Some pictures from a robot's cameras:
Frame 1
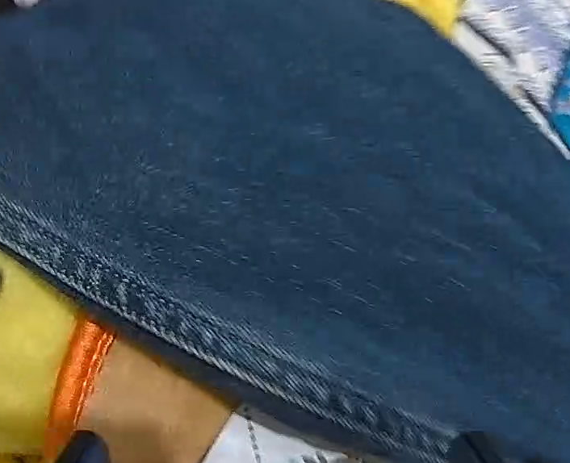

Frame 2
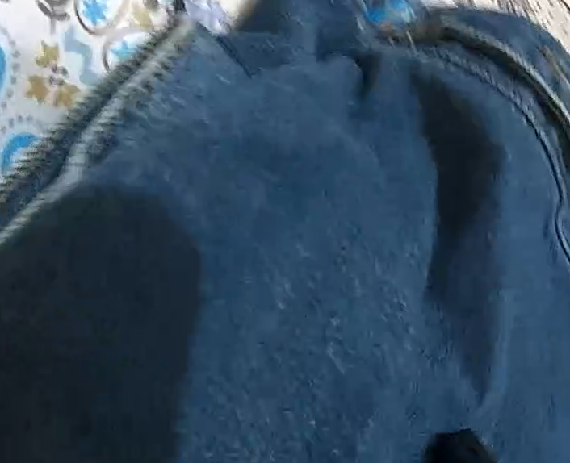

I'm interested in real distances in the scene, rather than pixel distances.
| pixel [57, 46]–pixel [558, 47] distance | 0.141 m |
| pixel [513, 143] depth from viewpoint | 0.116 m |
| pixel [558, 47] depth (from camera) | 0.135 m |
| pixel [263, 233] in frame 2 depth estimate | 0.082 m |
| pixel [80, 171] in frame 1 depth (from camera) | 0.141 m |
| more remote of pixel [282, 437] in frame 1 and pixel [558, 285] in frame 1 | Pixel [558, 285] in frame 1 |
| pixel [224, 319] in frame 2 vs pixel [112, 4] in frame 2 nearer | Pixel [224, 319] in frame 2 |
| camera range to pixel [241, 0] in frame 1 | 0.174 m |
